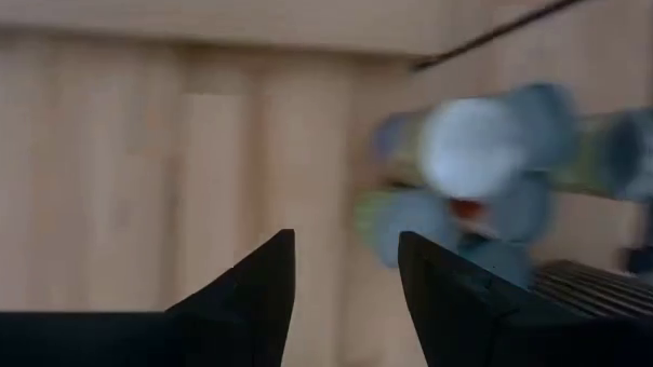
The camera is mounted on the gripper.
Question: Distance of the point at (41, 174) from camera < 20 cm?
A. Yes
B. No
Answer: B

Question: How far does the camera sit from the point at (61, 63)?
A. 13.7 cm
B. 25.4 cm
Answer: B

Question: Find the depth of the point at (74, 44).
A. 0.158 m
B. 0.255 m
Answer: B

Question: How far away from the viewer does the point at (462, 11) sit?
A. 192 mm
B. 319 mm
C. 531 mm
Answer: B

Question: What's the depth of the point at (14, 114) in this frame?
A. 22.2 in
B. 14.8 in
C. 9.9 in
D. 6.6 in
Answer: C

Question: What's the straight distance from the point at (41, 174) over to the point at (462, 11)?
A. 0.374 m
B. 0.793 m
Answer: A

